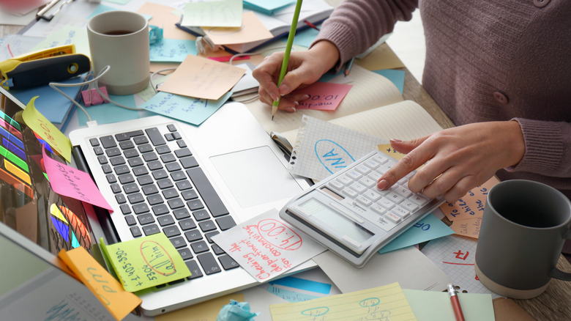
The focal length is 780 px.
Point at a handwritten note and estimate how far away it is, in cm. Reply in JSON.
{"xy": [266, 246], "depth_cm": 82.6}
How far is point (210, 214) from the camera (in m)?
0.86
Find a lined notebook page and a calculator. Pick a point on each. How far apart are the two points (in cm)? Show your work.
Lined notebook page: at (387, 122), depth ≈ 101.8 cm
Calculator: at (357, 209), depth ≈ 85.1 cm
Gap in the image plane ≈ 11.7 cm
Depth gap = 101.8 - 85.1 = 16.7 cm
Total distance = √(gap in the image plane² + depth gap²) = √(11.7² + 16.7²) = 20.4 cm
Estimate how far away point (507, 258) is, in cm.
77.1
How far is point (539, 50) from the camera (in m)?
0.95
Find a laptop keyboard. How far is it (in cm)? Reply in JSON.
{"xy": [165, 194], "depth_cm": 87.9}
